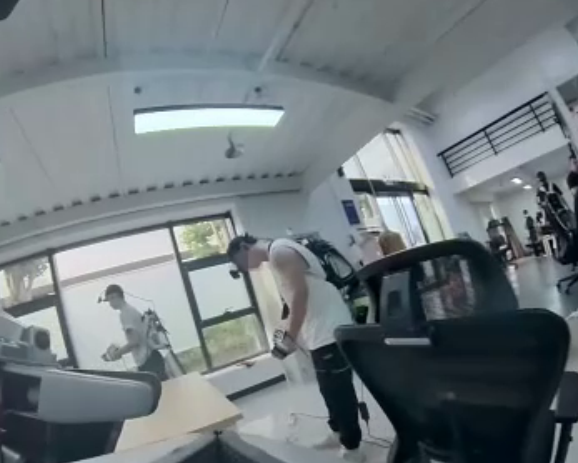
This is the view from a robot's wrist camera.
Question: Is the spot at pixel (408, 340) nearer to the camera than the spot at pixel (335, 385), or the other way round?
A: the spot at pixel (408, 340)
B: the spot at pixel (335, 385)
Answer: A

Question: Is the spot at pixel (205, 238) nearer to the camera than the spot at pixel (212, 382), or the other way round?
A: the spot at pixel (205, 238)
B: the spot at pixel (212, 382)
Answer: B

Question: Is the spot at pixel (219, 232) nearer to the camera than the spot at pixel (234, 140), or the other way round?
A: the spot at pixel (234, 140)
B: the spot at pixel (219, 232)
Answer: A

Question: Distance of the spot at pixel (10, 287) from the lens?
A: 13.4 feet
B: 6.1 feet
C: 1.3 feet
D: 2.8 feet
Answer: B

Question: how far is it the spot at pixel (219, 232) to the spot at pixel (408, 340)
A: 7.7 feet
B: 22.8 feet
C: 15.9 feet
D: 11.1 feet
Answer: D

Question: what's the real distance the spot at pixel (335, 385) to the spot at pixel (205, 238)
A: 34.0 feet
B: 65.6 feet
C: 9.1 feet
D: 17.6 feet
Answer: C

